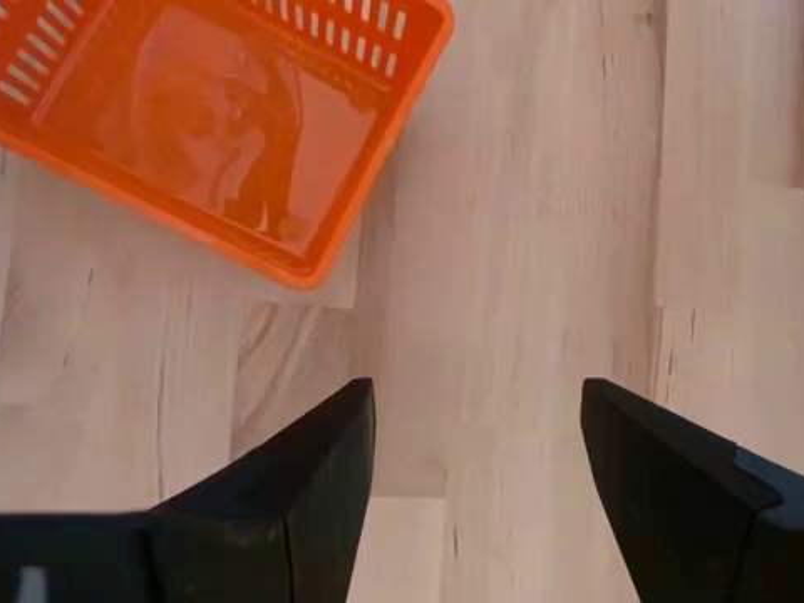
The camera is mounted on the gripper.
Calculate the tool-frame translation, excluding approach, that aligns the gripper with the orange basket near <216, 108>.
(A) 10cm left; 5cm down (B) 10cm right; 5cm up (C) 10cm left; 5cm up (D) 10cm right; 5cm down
(C)
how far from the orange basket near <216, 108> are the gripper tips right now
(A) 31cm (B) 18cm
(B)
